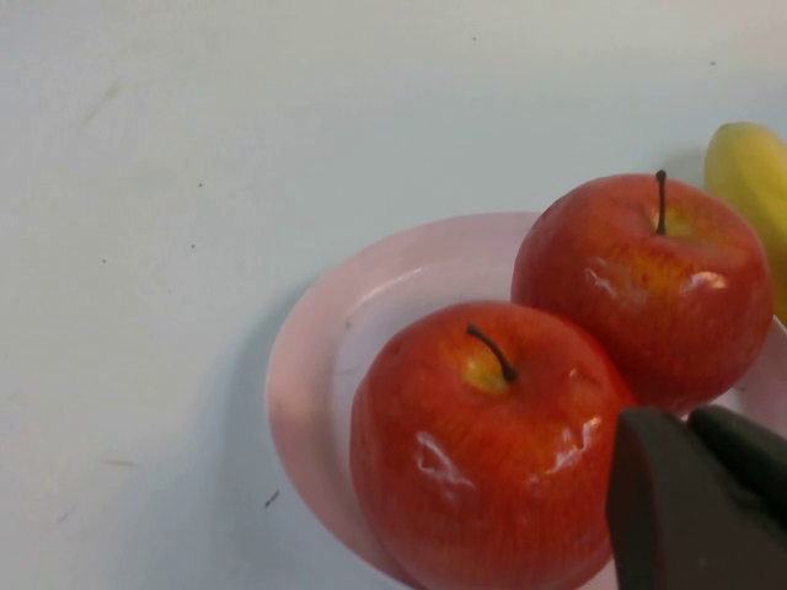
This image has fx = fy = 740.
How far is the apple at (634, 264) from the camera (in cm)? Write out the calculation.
Real span ~ 7.5 cm
Opposite edges: (556, 202), (754, 358)
Span in the image = sqrt((754 - 556)**2 + (358 - 202)**2) = 252 px
Distance from the camera = focal length * real span / span in the image = 740 * 7.5 / 252 = 22.0 cm
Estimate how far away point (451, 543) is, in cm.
17.3
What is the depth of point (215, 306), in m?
0.320
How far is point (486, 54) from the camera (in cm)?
48.8
